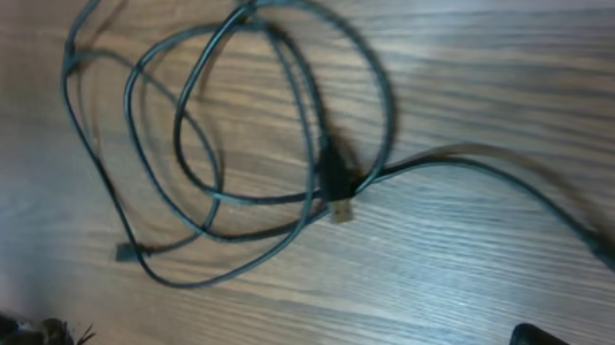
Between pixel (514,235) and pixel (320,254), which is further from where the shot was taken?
It would be pixel (320,254).
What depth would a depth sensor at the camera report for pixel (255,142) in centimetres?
Close to 27.0 cm.
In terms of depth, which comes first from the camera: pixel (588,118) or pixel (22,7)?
Looks like pixel (588,118).
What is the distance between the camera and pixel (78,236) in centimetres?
Depth: 40.0 cm.
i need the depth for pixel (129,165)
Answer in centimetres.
That's 33.0 cm.
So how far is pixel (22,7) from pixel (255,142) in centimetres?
21.2 cm or so.
